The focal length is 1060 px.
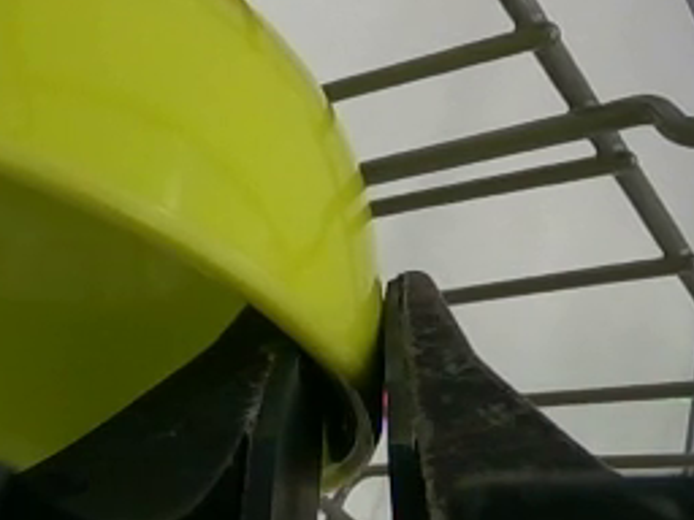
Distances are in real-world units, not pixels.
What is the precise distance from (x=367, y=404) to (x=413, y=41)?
33.0 cm

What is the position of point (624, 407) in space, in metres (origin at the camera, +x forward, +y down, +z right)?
(0.555, 0.076, 0.145)

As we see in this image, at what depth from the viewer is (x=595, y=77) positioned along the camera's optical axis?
0.581m

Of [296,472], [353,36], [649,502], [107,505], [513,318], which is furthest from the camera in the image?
[513,318]

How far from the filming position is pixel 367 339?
0.120 meters

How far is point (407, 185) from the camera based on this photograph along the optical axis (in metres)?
0.414

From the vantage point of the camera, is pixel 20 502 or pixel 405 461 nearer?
pixel 20 502

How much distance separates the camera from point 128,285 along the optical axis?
0.178 meters

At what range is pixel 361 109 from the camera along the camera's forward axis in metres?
0.397

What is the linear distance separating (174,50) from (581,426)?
436 mm

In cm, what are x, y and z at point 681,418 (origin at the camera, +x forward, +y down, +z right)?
(61.7, 9.2, 19.5)

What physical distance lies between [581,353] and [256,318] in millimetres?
424

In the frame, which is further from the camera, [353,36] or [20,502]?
[353,36]

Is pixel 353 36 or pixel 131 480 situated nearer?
pixel 131 480

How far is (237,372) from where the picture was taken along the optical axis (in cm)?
10.3

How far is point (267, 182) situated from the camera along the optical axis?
109mm

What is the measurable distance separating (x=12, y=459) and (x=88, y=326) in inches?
0.94

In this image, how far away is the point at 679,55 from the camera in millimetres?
707

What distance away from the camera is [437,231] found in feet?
1.408

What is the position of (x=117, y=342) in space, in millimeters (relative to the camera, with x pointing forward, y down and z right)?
(179, 13, -38)

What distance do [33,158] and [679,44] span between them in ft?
2.248

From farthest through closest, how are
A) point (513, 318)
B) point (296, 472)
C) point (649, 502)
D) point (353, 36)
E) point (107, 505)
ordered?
point (513, 318), point (353, 36), point (296, 472), point (107, 505), point (649, 502)
